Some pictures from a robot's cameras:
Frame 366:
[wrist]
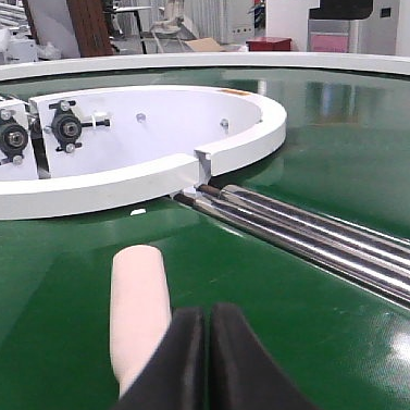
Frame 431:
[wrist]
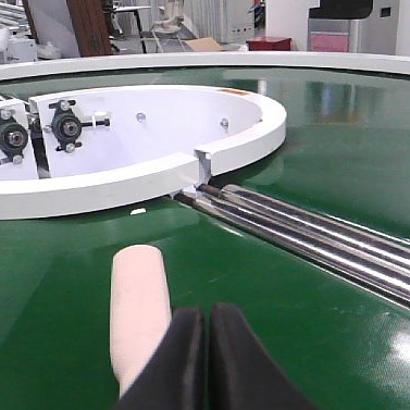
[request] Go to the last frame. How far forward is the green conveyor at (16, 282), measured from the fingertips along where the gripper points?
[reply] 0.331 metres
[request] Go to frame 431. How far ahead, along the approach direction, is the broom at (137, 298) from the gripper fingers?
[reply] 0.201 metres
